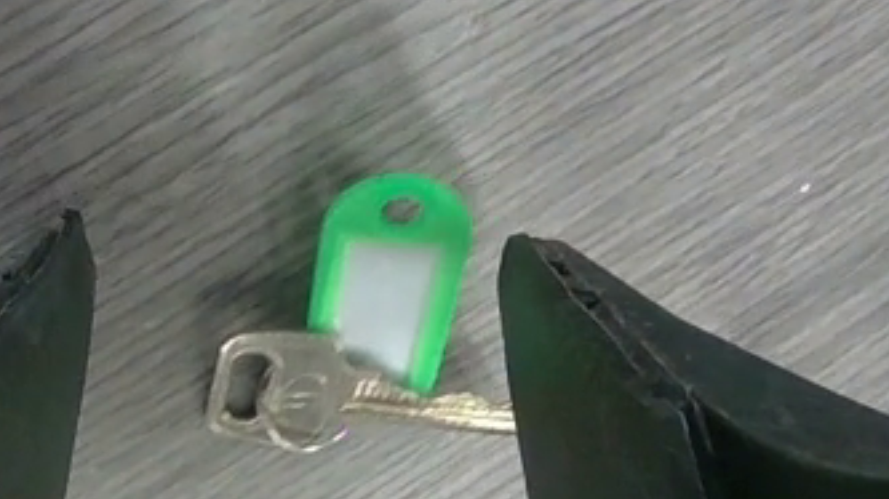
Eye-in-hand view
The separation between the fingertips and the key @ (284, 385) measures 3 cm.
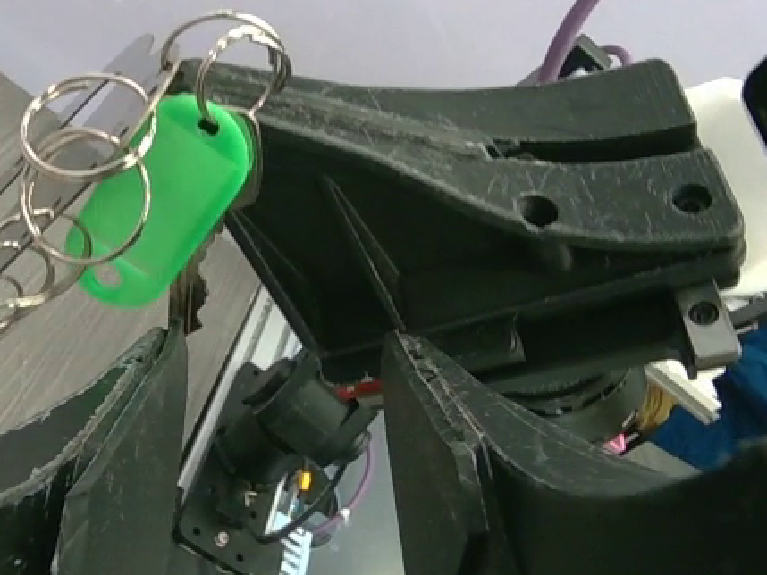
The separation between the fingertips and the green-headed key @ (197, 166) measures 4 cm.
